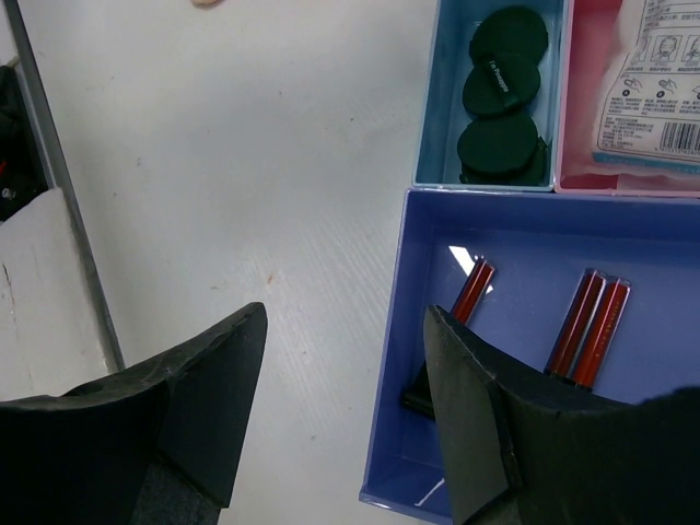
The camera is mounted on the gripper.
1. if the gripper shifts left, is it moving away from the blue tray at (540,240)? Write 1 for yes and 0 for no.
1
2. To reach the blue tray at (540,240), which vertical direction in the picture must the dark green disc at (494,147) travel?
Down.
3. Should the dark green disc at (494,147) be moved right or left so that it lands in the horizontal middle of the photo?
Left.
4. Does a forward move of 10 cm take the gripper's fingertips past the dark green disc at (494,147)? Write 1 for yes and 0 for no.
0
